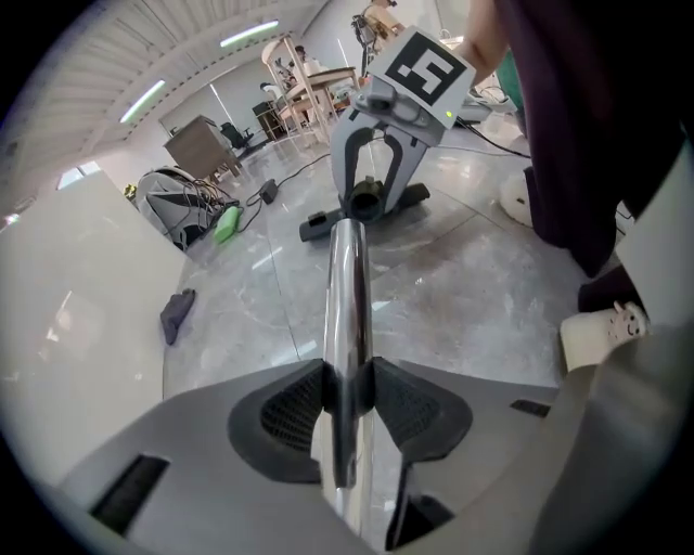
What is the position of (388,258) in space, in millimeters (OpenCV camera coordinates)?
(71, -34, 262)

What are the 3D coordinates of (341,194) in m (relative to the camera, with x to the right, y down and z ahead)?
(-0.005, -0.108, 0.194)

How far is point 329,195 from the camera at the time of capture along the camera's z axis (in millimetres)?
436

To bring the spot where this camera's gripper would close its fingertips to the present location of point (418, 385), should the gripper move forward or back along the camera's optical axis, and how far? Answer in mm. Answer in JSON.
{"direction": "back", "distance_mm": 52}

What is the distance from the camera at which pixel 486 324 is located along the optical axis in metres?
0.17

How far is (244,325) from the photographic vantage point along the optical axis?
0.27 meters

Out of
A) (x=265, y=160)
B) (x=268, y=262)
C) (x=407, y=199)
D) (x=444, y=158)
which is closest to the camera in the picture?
(x=407, y=199)

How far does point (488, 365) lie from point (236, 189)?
1.45 m

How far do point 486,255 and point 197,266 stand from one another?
0.82 meters

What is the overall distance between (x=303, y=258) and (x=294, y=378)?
274 mm

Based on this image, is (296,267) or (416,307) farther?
(296,267)

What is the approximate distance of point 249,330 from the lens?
0.26 m

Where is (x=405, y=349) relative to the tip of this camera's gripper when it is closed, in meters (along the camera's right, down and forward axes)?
(0.065, 0.032, 0.073)

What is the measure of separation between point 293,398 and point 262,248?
0.40m

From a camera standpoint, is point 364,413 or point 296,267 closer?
point 364,413

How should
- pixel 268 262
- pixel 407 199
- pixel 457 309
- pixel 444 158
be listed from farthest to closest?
pixel 444 158 > pixel 268 262 > pixel 407 199 > pixel 457 309

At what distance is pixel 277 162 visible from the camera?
1010 mm

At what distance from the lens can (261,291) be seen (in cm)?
30.7

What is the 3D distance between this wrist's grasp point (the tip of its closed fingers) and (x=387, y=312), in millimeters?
116

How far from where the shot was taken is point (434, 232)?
0.868 feet

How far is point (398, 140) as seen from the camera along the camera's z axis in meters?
0.14

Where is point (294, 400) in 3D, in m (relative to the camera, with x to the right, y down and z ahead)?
(-0.023, 0.055, 0.063)

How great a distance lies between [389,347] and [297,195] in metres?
0.53

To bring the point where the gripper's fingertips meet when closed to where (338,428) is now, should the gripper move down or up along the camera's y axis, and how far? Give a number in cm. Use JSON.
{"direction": "down", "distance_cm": 3.4}

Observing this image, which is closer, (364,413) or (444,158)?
(364,413)

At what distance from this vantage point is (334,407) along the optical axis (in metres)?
0.08

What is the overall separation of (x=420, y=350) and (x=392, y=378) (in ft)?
0.42
